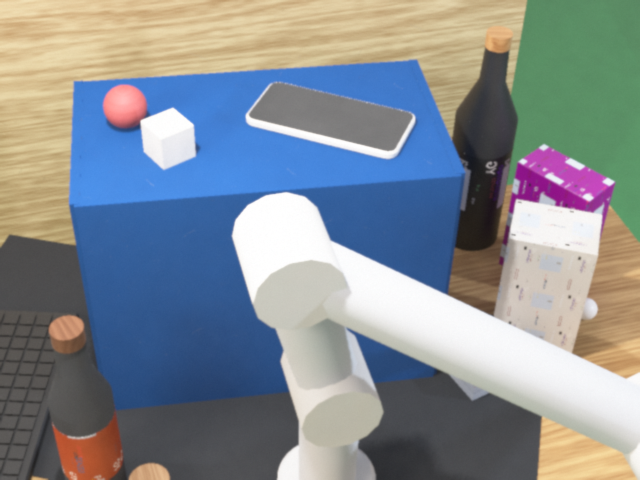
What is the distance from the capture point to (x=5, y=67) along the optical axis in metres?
1.409

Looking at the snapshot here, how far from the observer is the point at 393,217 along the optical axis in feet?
3.321

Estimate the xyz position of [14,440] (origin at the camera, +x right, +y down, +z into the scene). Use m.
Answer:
(-0.319, 0.210, 1.080)

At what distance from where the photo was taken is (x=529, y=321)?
118.0 cm

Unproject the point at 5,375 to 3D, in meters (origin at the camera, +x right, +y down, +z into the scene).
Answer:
(-0.349, 0.150, 1.147)

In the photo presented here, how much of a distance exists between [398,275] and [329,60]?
781mm

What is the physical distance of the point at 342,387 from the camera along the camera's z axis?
897 millimetres

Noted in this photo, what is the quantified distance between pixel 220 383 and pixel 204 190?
264 mm

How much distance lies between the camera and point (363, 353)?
1137 mm

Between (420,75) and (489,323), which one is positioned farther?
(420,75)

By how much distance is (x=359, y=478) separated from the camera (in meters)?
1.033

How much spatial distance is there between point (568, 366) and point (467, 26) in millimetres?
860

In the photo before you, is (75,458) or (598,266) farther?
(598,266)

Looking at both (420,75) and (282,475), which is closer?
(282,475)

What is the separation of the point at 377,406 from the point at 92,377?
0.858 feet

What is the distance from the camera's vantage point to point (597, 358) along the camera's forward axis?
1.211 meters

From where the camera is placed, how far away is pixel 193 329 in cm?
107.1
